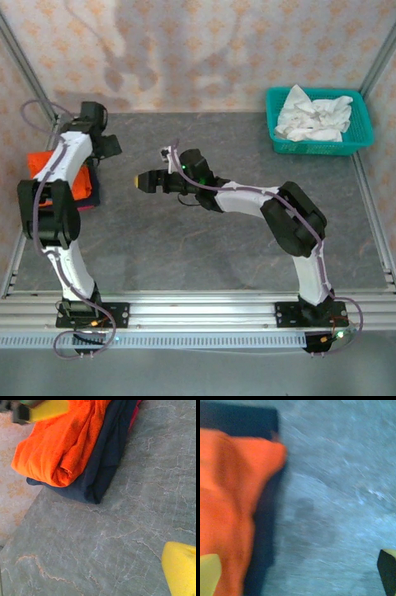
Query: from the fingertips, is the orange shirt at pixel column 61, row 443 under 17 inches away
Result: Yes
